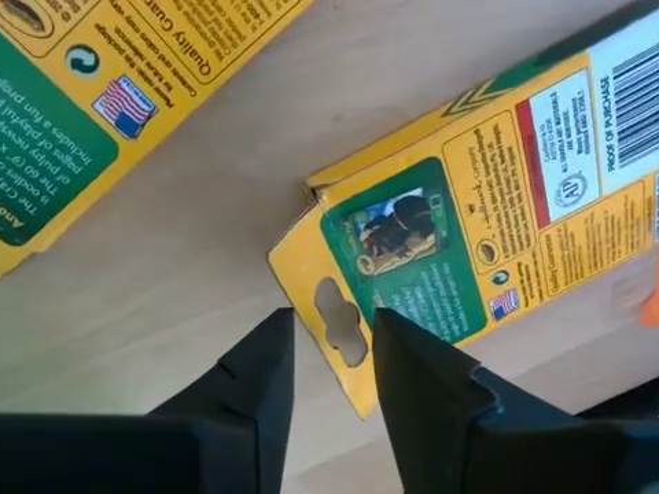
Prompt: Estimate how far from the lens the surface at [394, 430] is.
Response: 9 centimetres.

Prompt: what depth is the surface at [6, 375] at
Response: 12 centimetres.

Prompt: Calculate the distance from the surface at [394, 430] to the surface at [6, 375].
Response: 11 centimetres.

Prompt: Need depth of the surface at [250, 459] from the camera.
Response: 5 centimetres.

